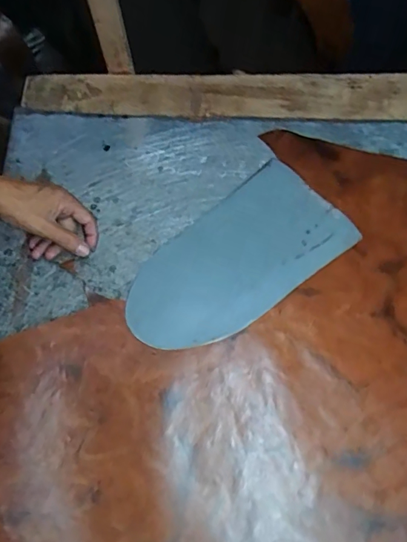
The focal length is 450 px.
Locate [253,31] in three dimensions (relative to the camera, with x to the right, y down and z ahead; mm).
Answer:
(160, -721, 1420)

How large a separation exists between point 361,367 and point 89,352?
32.1 centimetres

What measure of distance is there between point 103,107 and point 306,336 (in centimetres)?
45.6

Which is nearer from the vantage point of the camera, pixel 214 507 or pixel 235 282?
pixel 214 507

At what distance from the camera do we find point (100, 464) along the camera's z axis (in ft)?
1.562

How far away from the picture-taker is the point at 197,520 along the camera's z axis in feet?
1.457

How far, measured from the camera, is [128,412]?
49.9 centimetres

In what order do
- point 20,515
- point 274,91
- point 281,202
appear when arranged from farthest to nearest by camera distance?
point 274,91, point 281,202, point 20,515

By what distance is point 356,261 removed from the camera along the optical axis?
0.570 m

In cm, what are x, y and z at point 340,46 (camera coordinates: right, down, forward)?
(40.5, -64.9, 133.0)

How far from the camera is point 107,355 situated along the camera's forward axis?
0.525 meters

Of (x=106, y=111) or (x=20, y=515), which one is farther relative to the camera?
(x=106, y=111)

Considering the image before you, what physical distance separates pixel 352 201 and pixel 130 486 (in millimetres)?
454

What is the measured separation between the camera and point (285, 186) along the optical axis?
2.050ft

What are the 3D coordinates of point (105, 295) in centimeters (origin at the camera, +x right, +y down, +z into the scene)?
(-11.9, 3.3, 56.8)

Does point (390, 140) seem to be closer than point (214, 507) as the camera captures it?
No

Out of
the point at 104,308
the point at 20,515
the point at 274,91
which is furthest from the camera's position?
the point at 274,91

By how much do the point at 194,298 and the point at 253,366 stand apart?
0.372ft

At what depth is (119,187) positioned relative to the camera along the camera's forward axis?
637 mm

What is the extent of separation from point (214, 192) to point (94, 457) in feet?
1.212

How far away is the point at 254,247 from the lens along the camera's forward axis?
0.587 metres

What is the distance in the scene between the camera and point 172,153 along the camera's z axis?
2.153 feet

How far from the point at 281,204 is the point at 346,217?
0.089 meters
